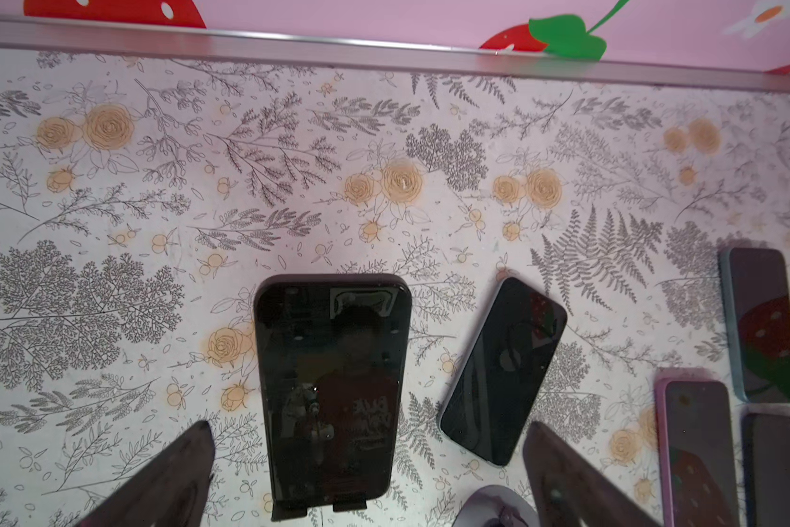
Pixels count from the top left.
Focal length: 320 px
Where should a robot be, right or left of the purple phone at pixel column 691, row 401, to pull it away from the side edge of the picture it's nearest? left
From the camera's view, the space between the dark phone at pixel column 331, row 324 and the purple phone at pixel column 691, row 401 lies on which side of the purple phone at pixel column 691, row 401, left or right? left
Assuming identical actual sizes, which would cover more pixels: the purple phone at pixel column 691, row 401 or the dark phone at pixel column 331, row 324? the dark phone
